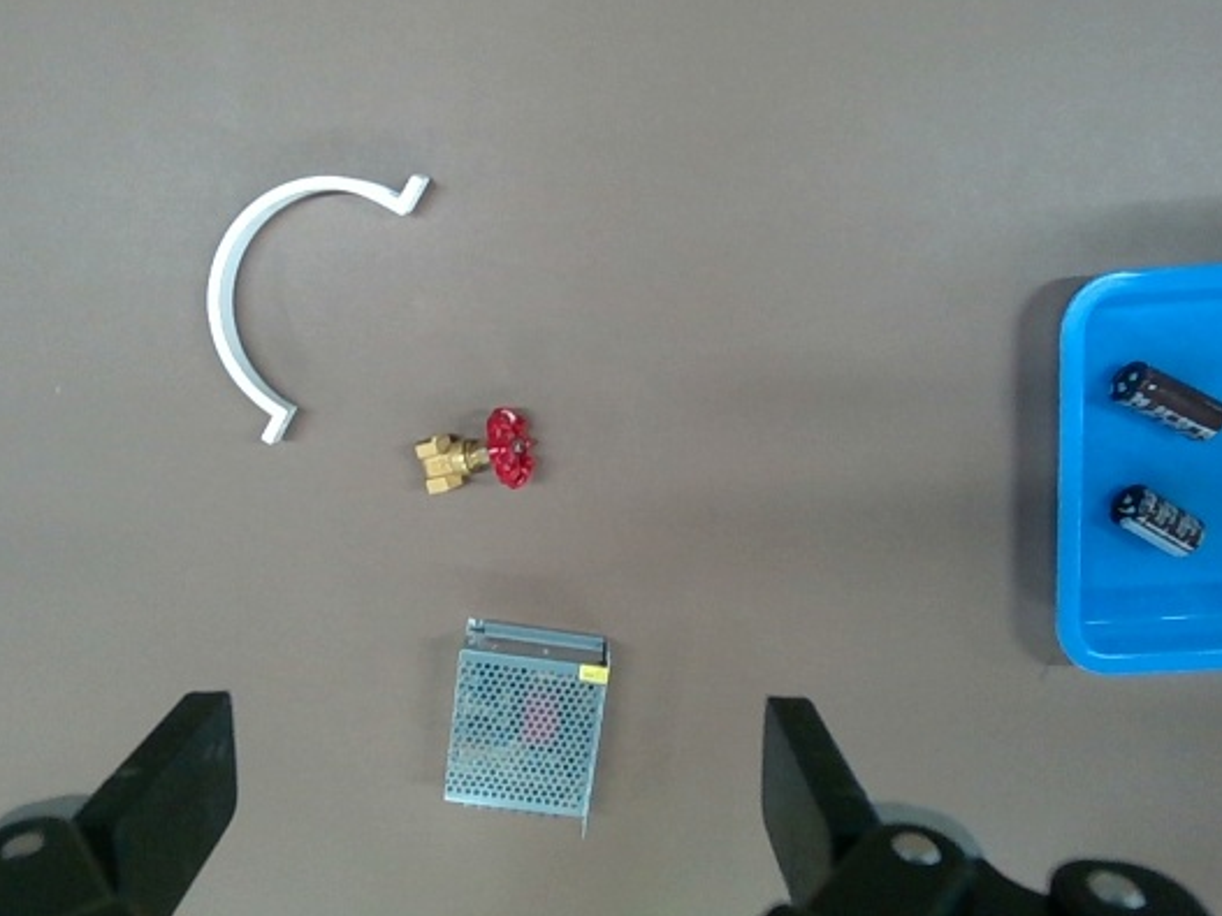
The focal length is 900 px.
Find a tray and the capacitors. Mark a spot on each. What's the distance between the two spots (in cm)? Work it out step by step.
Tray: at (1107, 539), depth ≈ 60.2 cm
Capacitors: at (1155, 518), depth ≈ 56.9 cm
Offset in the image plane ≈ 2.1 cm
Depth offset = 60.2 - 56.9 = 3.3 cm
Straight-line distance = √(offset in the image plane² + depth offset²) = √(2.1² + 3.3²) = 3.9 cm
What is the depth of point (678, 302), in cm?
58.9
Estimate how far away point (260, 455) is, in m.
0.61
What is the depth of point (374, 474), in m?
0.61
